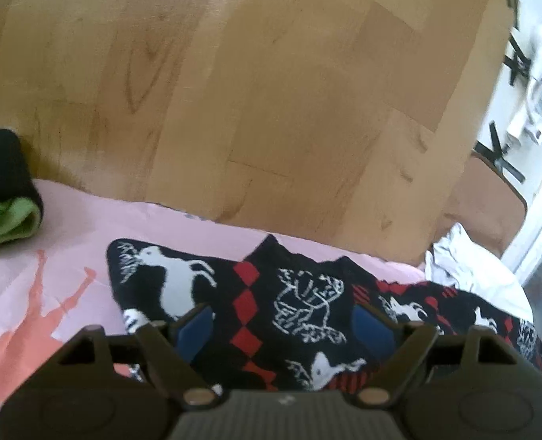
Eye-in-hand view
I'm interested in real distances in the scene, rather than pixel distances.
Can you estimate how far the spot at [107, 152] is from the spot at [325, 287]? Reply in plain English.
The spot at [107, 152] lies at a distance from the spot at [325, 287] of about 288 mm.
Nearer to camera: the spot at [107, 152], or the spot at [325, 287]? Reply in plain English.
Between the spot at [107, 152] and the spot at [325, 287], the one more in the foreground is the spot at [325, 287].
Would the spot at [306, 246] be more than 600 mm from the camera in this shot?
no
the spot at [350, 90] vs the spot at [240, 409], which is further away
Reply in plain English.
In this photo, of the spot at [350, 90] and the spot at [240, 409], the more distant one is the spot at [350, 90].
